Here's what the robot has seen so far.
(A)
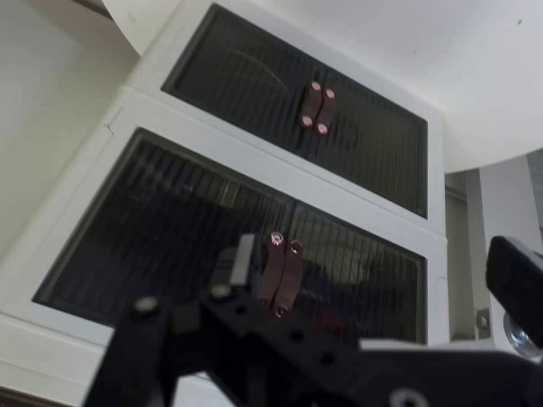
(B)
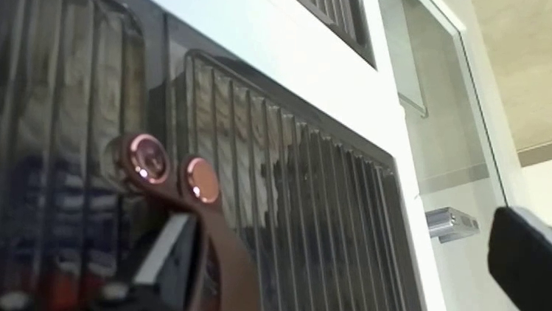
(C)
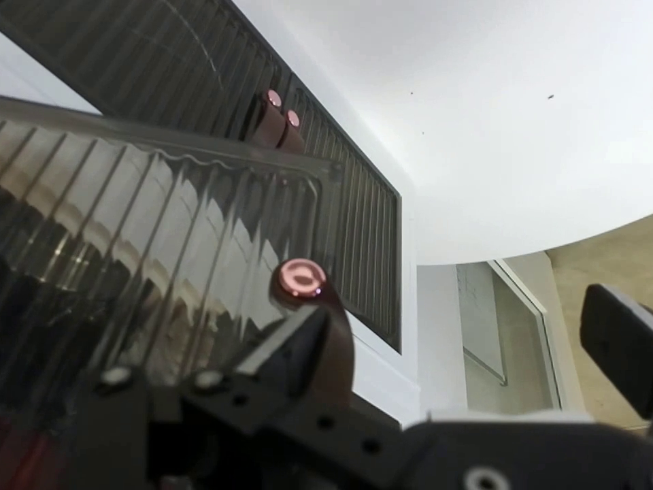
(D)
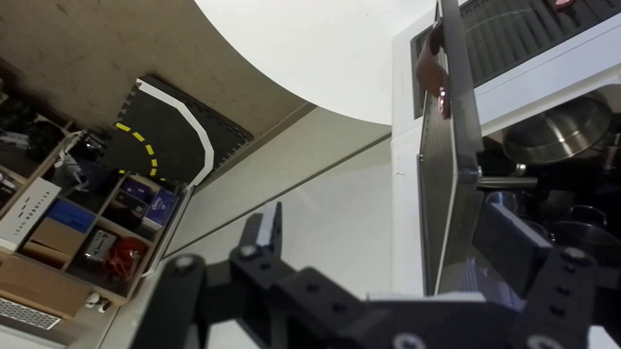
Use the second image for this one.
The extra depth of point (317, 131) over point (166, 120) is 8.8 cm.
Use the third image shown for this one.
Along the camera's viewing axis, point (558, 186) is 59.9 cm out.
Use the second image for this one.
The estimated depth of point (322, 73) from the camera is 29.8 cm.
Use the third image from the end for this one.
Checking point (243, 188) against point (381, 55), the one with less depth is point (243, 188).
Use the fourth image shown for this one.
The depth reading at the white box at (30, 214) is 193.1 cm.
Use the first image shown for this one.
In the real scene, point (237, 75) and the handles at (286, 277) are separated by 29.4 cm, point to point.
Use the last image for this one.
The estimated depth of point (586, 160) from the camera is 39.8 cm.
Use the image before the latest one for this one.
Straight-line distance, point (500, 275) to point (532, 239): 77.2 cm.
